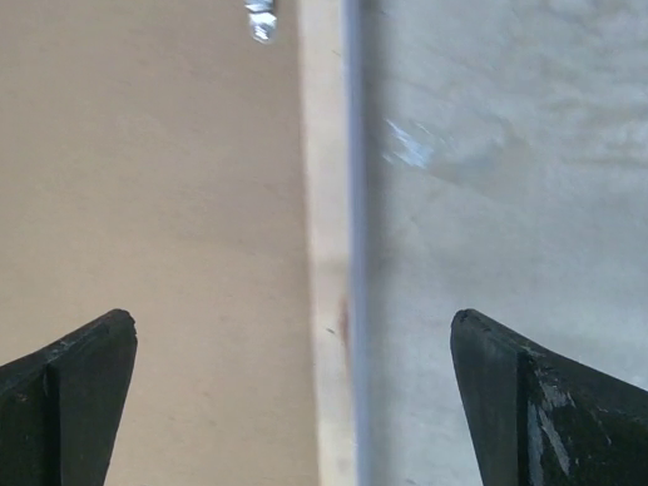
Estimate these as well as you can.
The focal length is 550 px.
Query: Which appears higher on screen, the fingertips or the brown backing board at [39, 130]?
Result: the brown backing board at [39, 130]
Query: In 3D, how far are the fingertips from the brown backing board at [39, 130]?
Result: approximately 16.2 centimeters
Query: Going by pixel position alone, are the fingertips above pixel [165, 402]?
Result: yes
